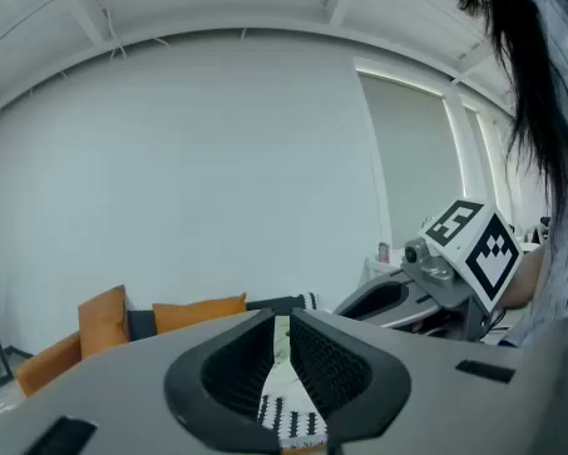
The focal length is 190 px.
Of the spot at pixel x=433, y=159 and the spot at pixel x=161, y=240, the camera is closer to the spot at pixel x=161, y=240.
Relative to the camera, the spot at pixel x=225, y=77 sits at a depth of 1.10 m.
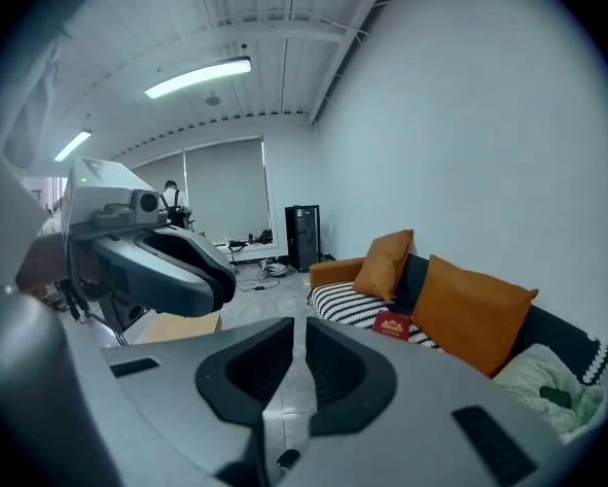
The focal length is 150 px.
Of the spot at pixel x=189, y=166 and the spot at pixel x=374, y=152, the camera is closer to the spot at pixel x=374, y=152.
Relative to the camera, the spot at pixel x=295, y=248 sits at a depth of 2.46 m.
